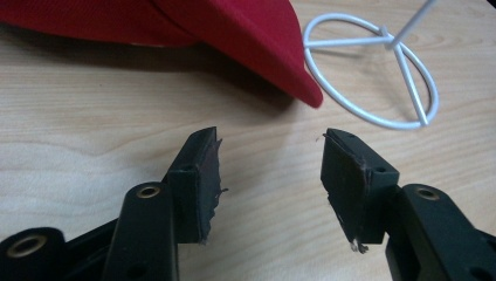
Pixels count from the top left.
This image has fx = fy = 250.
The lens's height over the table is 0.128 meters.
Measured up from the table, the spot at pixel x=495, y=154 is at 0.000 meters.
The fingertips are 0.033 meters off the table.
